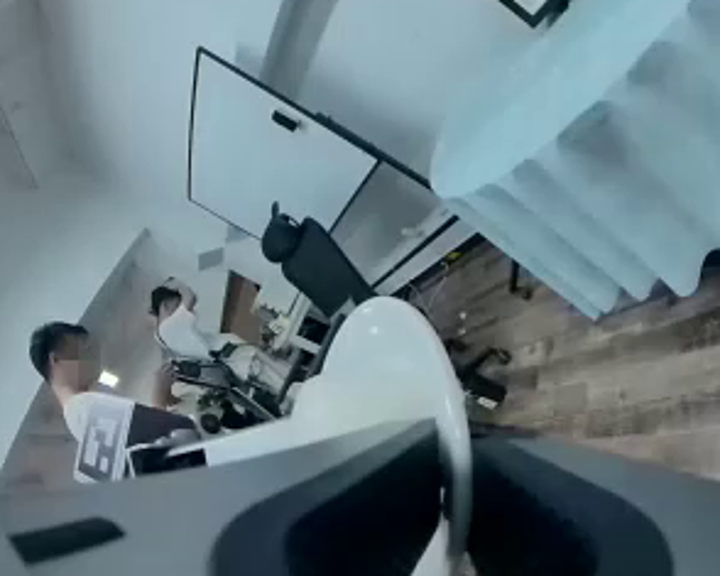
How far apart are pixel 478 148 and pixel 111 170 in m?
3.14

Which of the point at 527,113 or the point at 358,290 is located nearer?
the point at 527,113

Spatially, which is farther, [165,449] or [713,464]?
[713,464]

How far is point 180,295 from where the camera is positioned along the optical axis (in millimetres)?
2430

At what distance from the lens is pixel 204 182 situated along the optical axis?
210.2 cm

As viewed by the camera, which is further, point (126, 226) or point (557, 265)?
point (126, 226)

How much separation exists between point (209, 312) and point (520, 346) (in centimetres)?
317.6

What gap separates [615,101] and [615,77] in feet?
0.09

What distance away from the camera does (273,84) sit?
5.365 ft

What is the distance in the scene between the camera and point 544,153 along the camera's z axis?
1.353 ft

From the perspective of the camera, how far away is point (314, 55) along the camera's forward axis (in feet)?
4.72

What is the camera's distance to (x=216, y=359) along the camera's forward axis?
2.60 metres

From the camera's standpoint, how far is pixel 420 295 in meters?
2.57

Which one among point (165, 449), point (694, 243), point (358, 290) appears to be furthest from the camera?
point (358, 290)

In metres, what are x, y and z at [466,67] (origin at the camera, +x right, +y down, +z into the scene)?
(0.388, -0.859, 1.238)

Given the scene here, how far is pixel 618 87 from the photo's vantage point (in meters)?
0.30

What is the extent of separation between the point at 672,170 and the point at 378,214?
183.0 cm

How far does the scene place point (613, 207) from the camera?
0.43 meters

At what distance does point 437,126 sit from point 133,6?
5.228ft

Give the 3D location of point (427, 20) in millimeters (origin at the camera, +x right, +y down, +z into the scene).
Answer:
(211, -986, 1143)

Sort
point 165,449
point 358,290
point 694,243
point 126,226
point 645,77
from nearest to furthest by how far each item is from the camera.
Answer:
point 165,449, point 645,77, point 694,243, point 358,290, point 126,226

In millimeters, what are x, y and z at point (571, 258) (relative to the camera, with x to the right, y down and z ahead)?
(381, -46, 596)

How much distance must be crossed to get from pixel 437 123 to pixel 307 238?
761 millimetres
